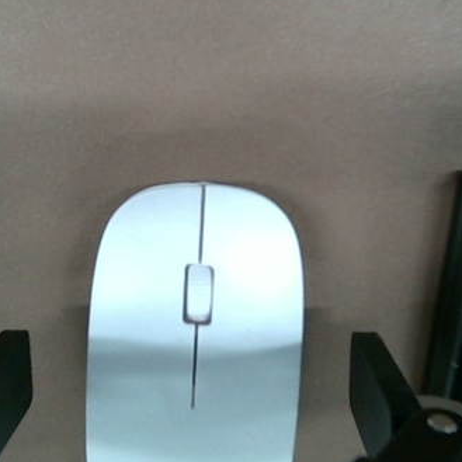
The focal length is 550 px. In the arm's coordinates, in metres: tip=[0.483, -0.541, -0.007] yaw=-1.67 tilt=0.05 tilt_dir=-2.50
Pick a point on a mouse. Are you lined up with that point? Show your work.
Mouse: at (194, 348)
Spot straight below the gripper: (190, 363)
Error right in the picture ≈ 0.002 m
Error up in the picture ≈ 0.018 m
Picture right, in the arm's axes = (cos(yaw), sin(yaw)) = (cos(-1.67), sin(-1.67)) = (-0.099, -0.995)
Picture up, in the arm's axes = (-sin(yaw), cos(yaw)) = (0.995, -0.099)
Move = error right × picture right + error up × picture up = 0.002 × (-0.099, -0.995) + 0.018 × (0.995, -0.099) = (0.018, -0.004) m
Goal = tip + move = (0.483, -0.541) + (0.018, -0.004) = (0.501, -0.545) m
Distance to move = √(0.018² + (-0.004)²) = 0.018 m
Lined up (within 0.02 m)? 0.018 < 0.02, so yes
